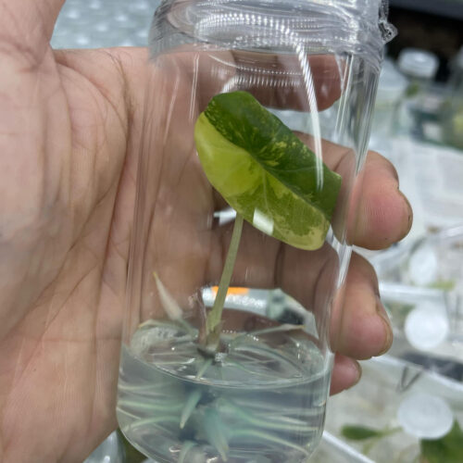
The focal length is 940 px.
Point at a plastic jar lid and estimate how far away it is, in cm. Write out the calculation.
Position in the image: (425, 416)
Edges: (398, 408), (452, 424)
Size in the image = sqrt((452 - 398)^2 + (424 - 408)^2) = 56 px
Physical size ≈ 3.9 cm
Distance from the camera = focal length * physical size / size in the image = 940 * 3.9 / 56 = 65.5 cm
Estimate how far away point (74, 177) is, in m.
0.52
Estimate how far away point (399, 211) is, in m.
0.53
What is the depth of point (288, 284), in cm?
51.9
